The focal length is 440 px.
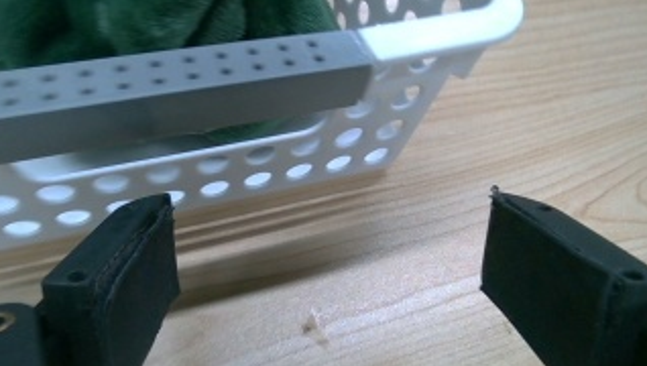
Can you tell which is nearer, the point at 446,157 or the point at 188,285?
the point at 188,285

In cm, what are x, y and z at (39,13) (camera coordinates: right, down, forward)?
(-8.8, -5.3, 13.1)

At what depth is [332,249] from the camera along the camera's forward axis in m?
0.152

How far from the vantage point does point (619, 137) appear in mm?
204

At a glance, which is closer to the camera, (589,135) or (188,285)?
(188,285)

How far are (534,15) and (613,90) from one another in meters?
0.058

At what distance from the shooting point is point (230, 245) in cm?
14.6

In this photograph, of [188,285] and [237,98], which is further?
[188,285]

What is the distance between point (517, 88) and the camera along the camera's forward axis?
21.2cm

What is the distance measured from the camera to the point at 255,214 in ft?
0.505

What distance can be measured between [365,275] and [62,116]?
10.4cm

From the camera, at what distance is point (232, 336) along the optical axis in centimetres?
13.0

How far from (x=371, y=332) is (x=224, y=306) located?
46 millimetres

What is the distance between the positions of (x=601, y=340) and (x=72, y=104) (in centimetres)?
9.6

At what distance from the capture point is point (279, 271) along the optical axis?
0.144 m

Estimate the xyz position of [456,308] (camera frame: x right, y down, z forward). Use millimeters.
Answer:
(43, 41, 147)

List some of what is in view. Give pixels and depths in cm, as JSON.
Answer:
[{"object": "grey handle bar", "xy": [159, 94], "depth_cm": 8.0}, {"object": "small pale crumb", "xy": [314, 324], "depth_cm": 13.6}]

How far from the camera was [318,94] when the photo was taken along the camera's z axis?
0.095 meters
